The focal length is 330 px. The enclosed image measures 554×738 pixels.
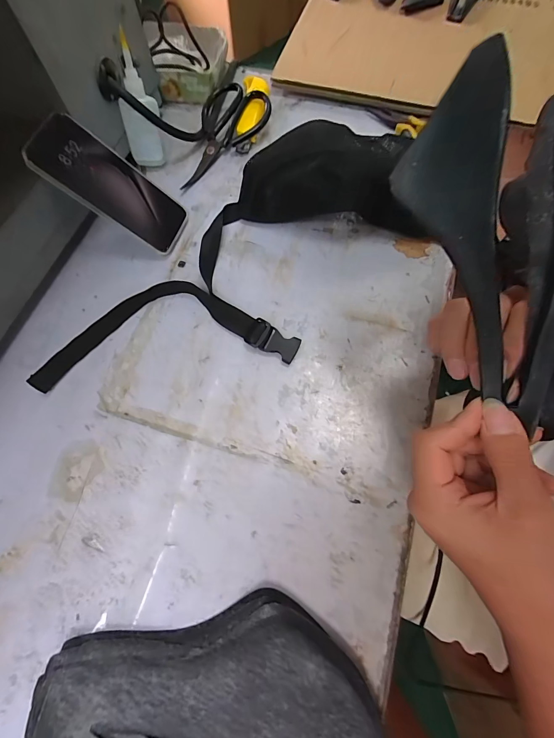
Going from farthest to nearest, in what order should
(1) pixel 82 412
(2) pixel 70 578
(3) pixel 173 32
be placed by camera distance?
(3) pixel 173 32, (1) pixel 82 412, (2) pixel 70 578

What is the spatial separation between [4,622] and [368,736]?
30.9 cm

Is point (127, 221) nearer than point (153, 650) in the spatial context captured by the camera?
No

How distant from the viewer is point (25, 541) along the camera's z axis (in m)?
0.310

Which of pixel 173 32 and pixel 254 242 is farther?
pixel 173 32

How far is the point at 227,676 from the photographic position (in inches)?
9.95

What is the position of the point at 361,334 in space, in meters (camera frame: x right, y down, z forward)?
(0.096, -0.039, 0.379)

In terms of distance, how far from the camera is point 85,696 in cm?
24.8

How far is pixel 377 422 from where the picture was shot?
341 mm

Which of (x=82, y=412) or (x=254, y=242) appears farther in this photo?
(x=254, y=242)

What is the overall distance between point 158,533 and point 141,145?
49.2cm

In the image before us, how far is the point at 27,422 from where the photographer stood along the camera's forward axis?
34.8 cm

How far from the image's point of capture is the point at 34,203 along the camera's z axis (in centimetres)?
36.2

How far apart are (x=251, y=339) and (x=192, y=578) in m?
0.234

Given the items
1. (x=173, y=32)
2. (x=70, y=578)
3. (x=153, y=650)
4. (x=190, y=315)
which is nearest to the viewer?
(x=153, y=650)

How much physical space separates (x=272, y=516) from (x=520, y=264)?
0.969ft

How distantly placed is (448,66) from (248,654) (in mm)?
898

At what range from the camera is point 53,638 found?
0.924 feet

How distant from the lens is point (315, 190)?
38.3cm

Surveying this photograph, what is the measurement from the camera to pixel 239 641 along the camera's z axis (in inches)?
10.25

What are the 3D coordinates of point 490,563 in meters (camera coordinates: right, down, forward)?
(0.121, 0.110, 0.188)

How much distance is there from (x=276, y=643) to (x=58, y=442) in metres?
0.276

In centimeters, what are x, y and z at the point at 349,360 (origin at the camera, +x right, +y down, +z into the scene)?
(8.0, -0.9, 36.7)
